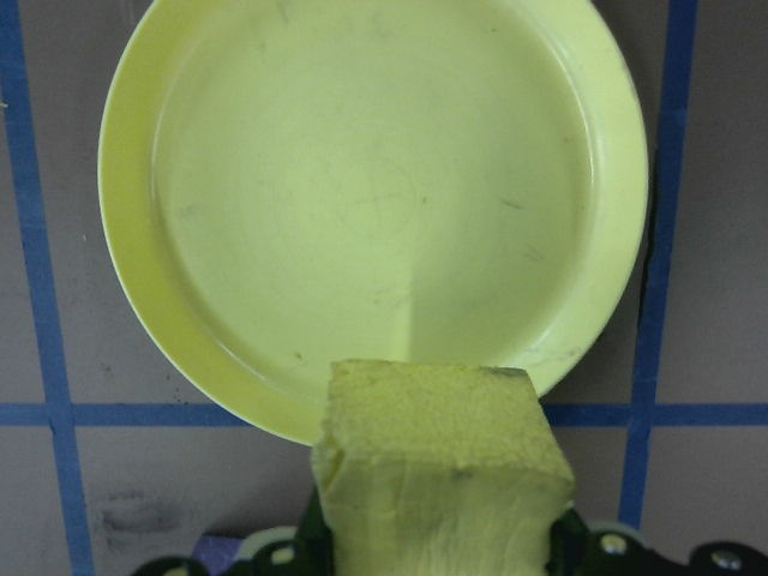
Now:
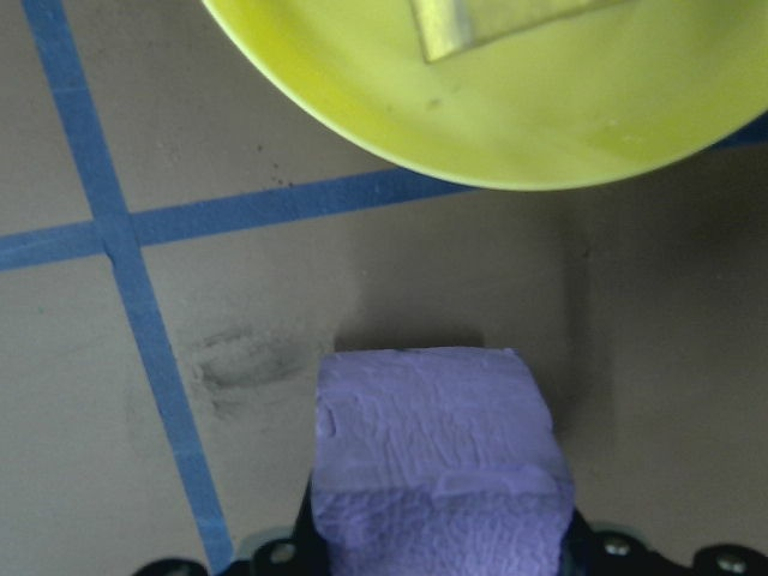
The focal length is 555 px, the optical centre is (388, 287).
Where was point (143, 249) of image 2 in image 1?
[76, 427]
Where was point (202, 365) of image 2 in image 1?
[103, 512]
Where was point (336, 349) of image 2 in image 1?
[202, 518]
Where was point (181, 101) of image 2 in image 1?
[120, 340]
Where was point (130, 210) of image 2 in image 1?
[72, 402]
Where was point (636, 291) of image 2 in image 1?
hidden
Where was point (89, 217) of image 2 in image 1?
[42, 402]
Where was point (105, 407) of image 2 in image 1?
[28, 529]
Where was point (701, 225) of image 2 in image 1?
hidden
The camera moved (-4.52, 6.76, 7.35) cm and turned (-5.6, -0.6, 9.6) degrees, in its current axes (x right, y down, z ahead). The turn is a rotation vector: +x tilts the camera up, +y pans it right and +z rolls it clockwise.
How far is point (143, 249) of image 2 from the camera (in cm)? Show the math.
Match in image 1: (76, 427)
Lens distortion: small
Corrected for the turn = (76, 427) rotated by (5.6, 0.6, -9.6) degrees = (113, 418)
Parallax in y = 418 - 249 = 169 px
Pixels from centre = 418 - 287 = 131 px
Depth = (focal length * move down - pixels from centre * move ahead) / parallax = (555 * 6.76 - 131 * 7.35) / 169 = (3751.8 - 962.85) / 169 = 2788.95 / 169 = 16.5 cm
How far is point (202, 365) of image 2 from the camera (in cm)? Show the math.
Match in image 1: (103, 512)
Lens distortion: small
Corrected for the turn = (103, 512) rotated by (5.6, 0.6, -9.6) degrees = (156, 492)
Parallax in y = 492 - 365 = 127 px
Pixels from centre = 492 - 287 = 205 px
Depth = (focal length * move down - pixels from centre * move ahead) / parallax = (555 * 6.76 - 205 * 7.35) / 127 = (3751.8 - 1506.75) / 127 = 2245.05 / 127 = 17.7 cm
